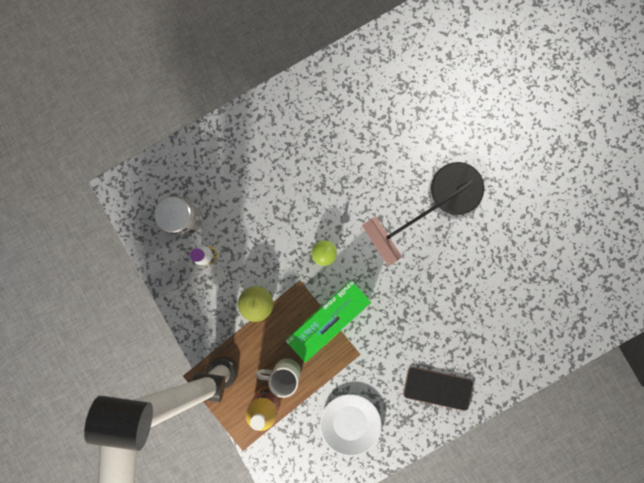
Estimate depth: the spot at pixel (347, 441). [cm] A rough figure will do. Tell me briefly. Its depth is about 133 cm.
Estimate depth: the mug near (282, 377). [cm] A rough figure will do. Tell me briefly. Its depth is about 134 cm.
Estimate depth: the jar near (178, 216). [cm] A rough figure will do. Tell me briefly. Its depth is about 125 cm.
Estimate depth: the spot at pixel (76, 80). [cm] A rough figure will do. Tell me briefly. Its depth is about 234 cm.
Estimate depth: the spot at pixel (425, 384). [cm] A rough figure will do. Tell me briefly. Its depth is about 133 cm.
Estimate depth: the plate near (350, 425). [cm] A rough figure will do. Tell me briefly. Its depth is about 133 cm.
